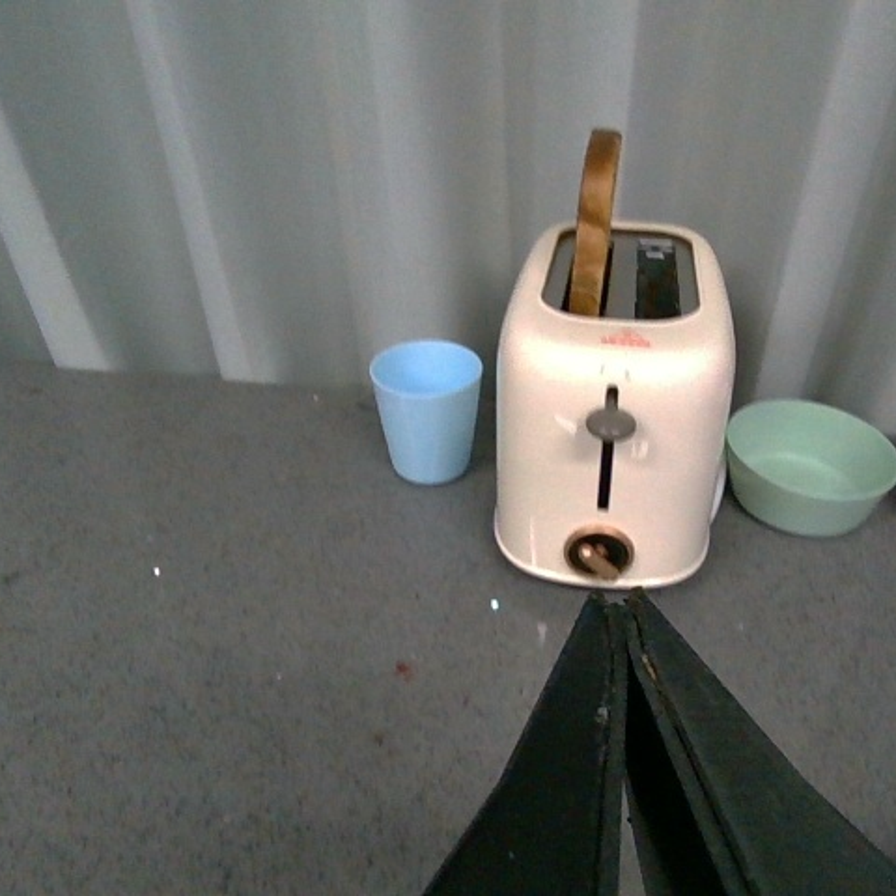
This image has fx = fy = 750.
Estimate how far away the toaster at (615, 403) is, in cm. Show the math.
Actual span ≈ 12.1 cm
Endpoints: (496, 402), (728, 405)
Span in the image = sqrt((728 - 496)^2 + (405 - 402)^2) = 232 px
Distance = focal length * actual span / span in the image = 750 * 12.1 / 232 = 39.1 cm
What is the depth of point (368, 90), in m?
0.49
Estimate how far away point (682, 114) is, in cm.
52.1
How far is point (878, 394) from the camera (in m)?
0.60
